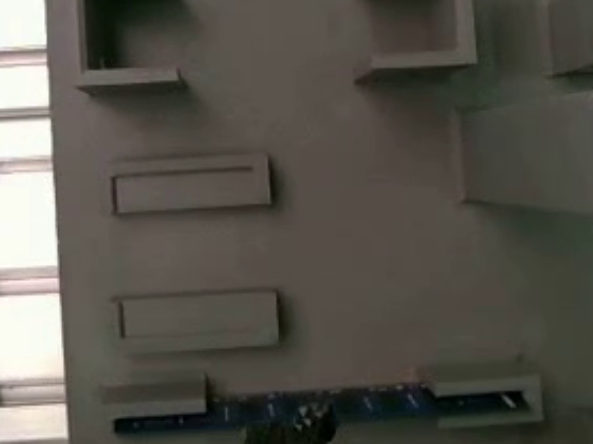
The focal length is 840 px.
Point <122, 353> is how far from the camera, in mm? A rough figure will do. Reply in plain English.
Answer:
The estimated depth of point <122, 353> from the camera is 296 millimetres.
Checking: how far is point <256, 185> from my camera right now, in mm? A rough figure will do. Reply in plain English.
Answer:
Judging by eye, point <256, 185> is 286 millimetres from the camera.
Roughly how far is point <160, 411> from the grey plastic tray @ <362, 247> in the actual scene, in mm? A rough figure will do. Reply in plain English.
Answer:
A string stretched from point <160, 411> to the grey plastic tray @ <362, 247> would measure 88 millimetres.
